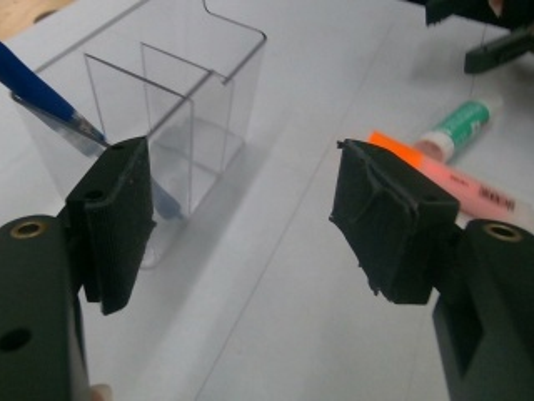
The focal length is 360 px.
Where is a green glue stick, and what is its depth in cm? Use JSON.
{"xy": [453, 132], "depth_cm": 26.1}
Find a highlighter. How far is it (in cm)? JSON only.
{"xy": [486, 203], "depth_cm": 23.9}
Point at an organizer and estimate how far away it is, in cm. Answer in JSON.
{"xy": [152, 102], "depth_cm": 17.0}
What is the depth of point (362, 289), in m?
0.213
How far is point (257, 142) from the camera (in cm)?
27.5
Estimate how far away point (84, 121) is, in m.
0.160
